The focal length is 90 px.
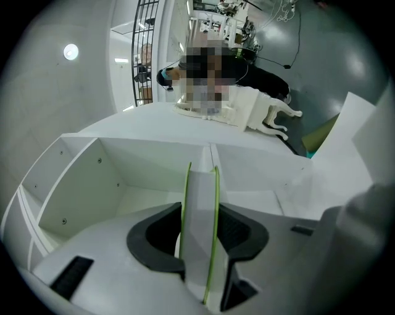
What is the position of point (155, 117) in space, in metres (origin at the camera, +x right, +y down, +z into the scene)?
(-0.472, -0.444, 0.956)

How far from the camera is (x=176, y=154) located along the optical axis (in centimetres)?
22.0

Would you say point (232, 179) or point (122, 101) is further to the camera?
point (122, 101)

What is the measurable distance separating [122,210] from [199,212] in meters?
0.343

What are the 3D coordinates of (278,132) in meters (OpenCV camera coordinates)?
(1.076, -0.317, 0.989)

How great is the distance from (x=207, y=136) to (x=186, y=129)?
0.201 meters

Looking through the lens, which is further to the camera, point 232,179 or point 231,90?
point 231,90

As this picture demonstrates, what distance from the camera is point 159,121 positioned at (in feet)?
2.872

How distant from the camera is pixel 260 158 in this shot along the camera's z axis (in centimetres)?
25.8

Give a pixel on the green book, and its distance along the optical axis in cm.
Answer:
(200, 184), 10.1 cm

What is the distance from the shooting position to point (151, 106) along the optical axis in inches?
56.25

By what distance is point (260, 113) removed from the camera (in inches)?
32.43

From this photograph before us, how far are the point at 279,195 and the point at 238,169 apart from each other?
1.207 ft

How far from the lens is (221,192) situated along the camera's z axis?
131mm

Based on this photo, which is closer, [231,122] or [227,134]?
[227,134]

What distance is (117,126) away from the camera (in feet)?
2.348

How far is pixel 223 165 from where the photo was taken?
0.273 meters

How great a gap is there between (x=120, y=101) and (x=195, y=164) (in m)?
5.610
